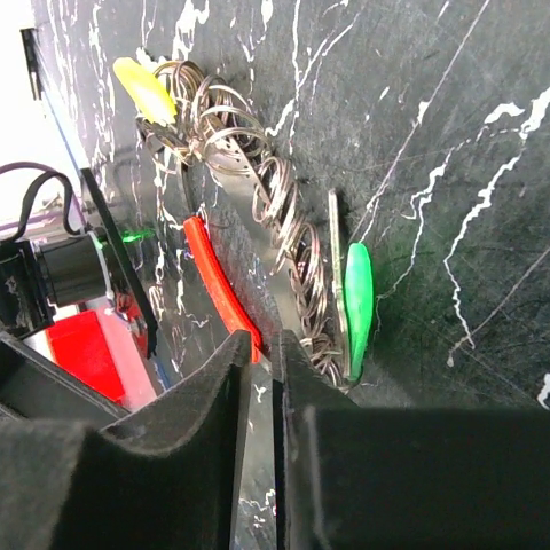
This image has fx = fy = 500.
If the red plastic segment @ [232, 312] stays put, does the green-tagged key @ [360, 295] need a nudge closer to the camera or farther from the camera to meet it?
farther
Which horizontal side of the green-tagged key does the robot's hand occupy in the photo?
left
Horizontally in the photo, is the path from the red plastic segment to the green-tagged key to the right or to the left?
right
